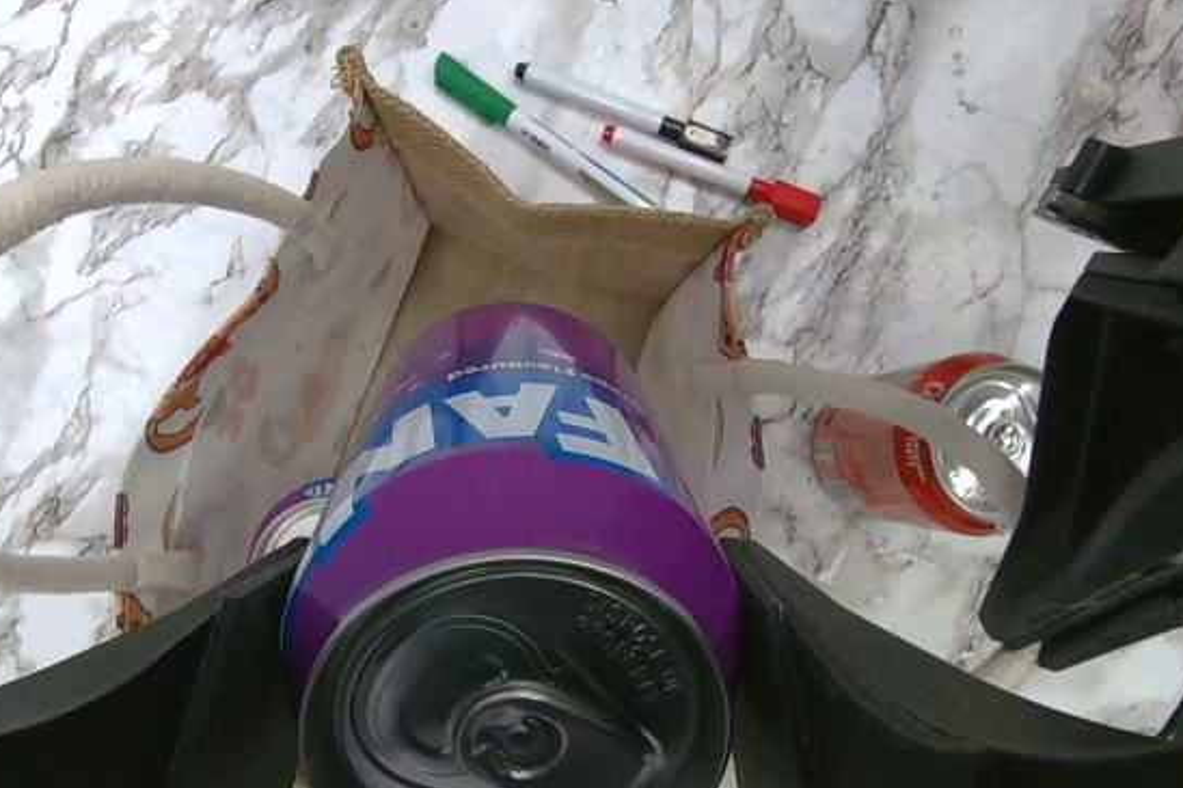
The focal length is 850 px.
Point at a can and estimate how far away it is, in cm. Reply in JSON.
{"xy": [514, 614], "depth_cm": 10.3}
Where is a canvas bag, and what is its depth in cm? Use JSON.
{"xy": [409, 236], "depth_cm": 35.0}
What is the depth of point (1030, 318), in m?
0.399
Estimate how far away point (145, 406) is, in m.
0.384
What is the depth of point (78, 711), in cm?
7.5
